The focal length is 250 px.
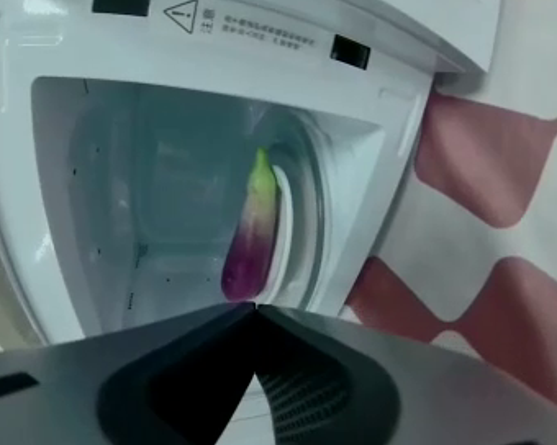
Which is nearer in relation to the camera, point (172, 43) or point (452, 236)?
point (172, 43)

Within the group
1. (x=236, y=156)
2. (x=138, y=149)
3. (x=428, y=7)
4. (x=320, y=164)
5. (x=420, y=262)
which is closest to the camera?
(x=428, y=7)

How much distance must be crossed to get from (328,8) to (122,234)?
358 mm

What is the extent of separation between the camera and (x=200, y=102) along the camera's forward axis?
31.0 centimetres

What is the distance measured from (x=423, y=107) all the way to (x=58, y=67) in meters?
0.192

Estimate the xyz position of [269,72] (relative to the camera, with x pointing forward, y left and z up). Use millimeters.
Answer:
(95, 3, 65)

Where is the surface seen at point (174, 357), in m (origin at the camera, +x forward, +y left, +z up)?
(0.066, 0.030, -0.041)

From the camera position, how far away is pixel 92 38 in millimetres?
63

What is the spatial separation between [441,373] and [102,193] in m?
0.320

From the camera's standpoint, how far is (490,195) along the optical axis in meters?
0.117

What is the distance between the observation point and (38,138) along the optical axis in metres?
0.076

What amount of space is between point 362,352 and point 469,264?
0.346 ft

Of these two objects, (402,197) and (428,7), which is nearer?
(428,7)

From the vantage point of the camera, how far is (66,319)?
0.426 feet

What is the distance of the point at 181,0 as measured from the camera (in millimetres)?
67

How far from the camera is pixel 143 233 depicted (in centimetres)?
38.6

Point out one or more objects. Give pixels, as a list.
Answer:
- purple eggplant (254, 229)

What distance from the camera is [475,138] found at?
0.121 metres
